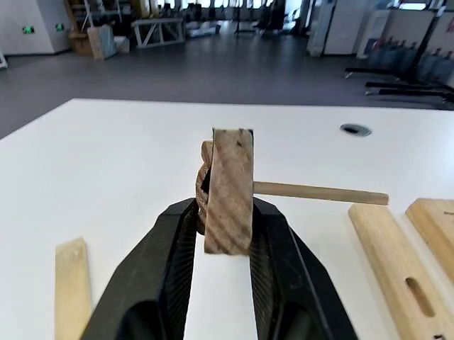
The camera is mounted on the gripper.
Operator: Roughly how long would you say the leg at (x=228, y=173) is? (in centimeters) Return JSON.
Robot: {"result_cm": 4.7}
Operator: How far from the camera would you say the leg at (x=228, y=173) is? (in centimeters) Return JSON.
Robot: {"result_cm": 7.7}
